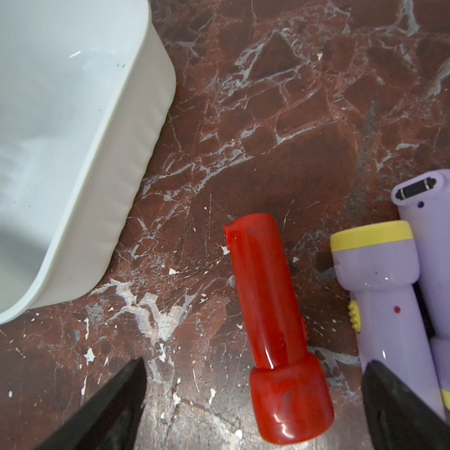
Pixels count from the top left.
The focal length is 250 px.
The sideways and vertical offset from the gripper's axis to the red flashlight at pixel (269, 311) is 0.010 m right and 0.023 m down.
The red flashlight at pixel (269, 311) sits 0.153 m from the camera.
